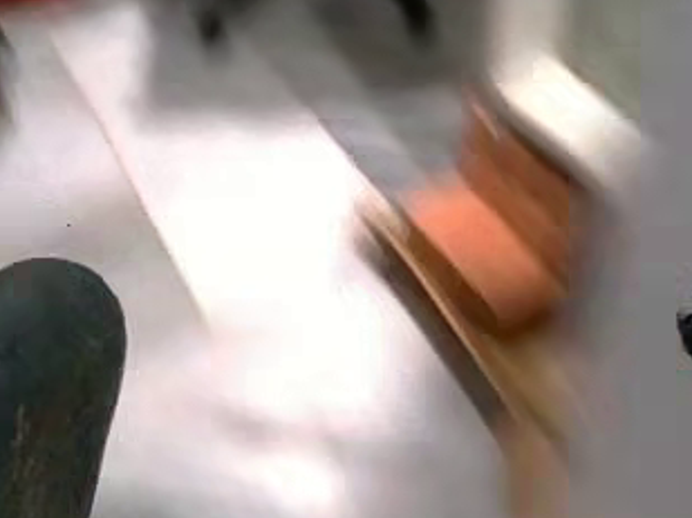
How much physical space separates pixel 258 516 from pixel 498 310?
0.332 m

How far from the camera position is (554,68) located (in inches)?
36.97

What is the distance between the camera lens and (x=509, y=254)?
101.3 centimetres

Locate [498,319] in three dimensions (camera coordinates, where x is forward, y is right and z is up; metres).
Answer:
(0.978, 0.166, -0.066)

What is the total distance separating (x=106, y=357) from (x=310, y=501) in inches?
33.40

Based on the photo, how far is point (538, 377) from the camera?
0.955 metres

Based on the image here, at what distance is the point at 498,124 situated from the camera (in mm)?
1046

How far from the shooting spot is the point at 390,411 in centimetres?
96.5

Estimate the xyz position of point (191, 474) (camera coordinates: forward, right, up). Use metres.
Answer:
(0.940, -0.162, -0.225)

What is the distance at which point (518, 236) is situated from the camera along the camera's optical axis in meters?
1.029

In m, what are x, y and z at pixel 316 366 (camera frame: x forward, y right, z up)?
(1.012, -0.033, -0.121)

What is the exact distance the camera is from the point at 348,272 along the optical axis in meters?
1.101

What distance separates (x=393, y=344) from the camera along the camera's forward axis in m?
1.021

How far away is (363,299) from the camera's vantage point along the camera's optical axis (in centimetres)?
106.9
